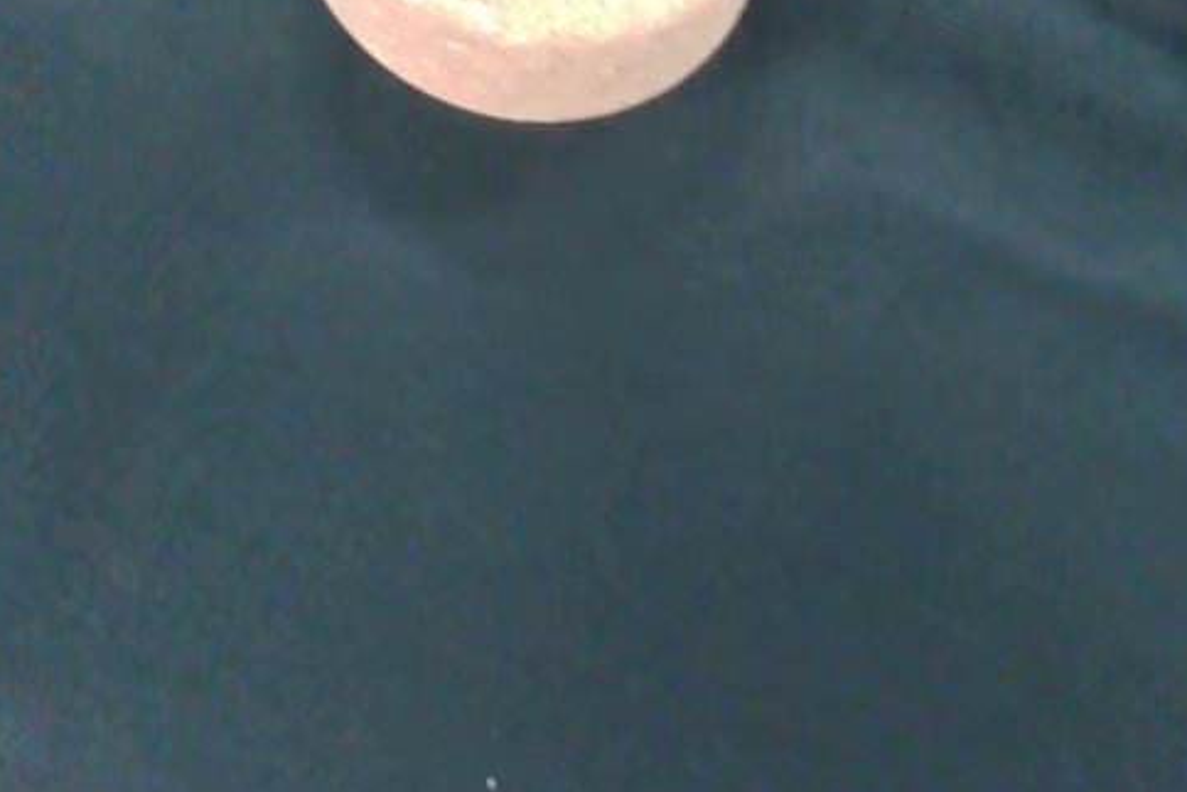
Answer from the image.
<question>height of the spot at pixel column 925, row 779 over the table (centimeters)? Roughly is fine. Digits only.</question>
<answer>0</answer>
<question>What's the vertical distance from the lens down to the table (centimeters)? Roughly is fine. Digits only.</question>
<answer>23</answer>
